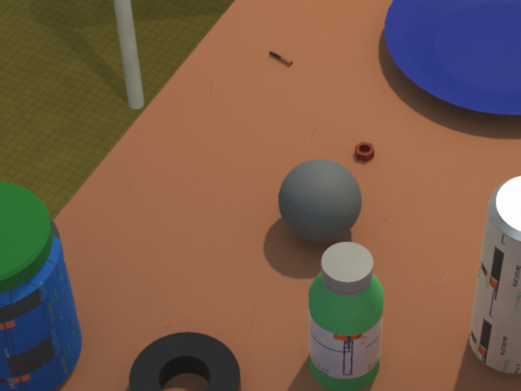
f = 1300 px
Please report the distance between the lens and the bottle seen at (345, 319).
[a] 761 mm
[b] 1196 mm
[a]
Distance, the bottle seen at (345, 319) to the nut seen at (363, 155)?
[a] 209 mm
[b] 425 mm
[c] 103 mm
[a]
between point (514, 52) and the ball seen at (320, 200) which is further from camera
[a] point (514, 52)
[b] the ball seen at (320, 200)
[a]
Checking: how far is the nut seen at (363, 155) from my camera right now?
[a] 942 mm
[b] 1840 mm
[a]
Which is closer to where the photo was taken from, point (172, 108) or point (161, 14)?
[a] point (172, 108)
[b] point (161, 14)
[a]
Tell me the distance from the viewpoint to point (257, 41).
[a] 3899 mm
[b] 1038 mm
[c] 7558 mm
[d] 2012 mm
[b]
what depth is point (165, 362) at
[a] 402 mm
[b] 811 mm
[b]
